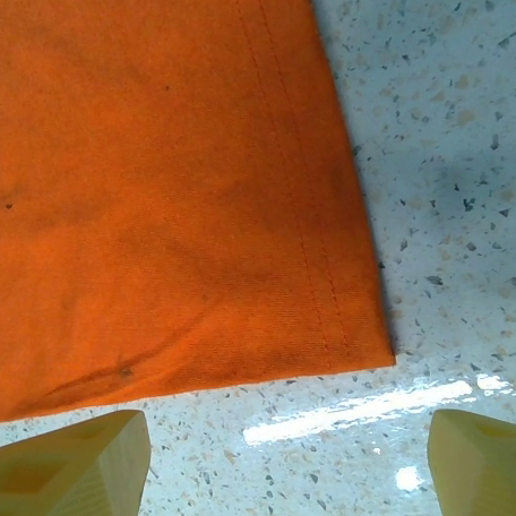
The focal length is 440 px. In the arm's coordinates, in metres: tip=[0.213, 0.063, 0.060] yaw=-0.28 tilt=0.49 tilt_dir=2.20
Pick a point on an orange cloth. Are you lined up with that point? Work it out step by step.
Orange cloth: pixel (142, 223)
Going straight down, the gripper lands at: (346, 355)
Offset right in the picture ≈ -0.078 m
Offset up in the picture ≈ 0.038 m
Picture right, in the arm's axes = (cos(yaw), sin(yaw)) = (cos(-0.28), sin(-0.28)) = (0.961, -0.276)
Picture up, in the arm's axes = (-sin(yaw), cos(yaw)) = (0.276, 0.961)
Move = offset right · picture right + offset up · picture up = -0.078 · (0.961, -0.276) + 0.038 · (0.276, 0.961) = (-0.064, 0.058) m
New position = tip + move = (0.213, 0.063) + (-0.064, 0.058) = (0.149, 0.121) m
Distance to move = √((-0.064)² + 0.058²) = 0.086 m
Lined up (within 0.02 m)? 0.086 ≥ 0.02, so no
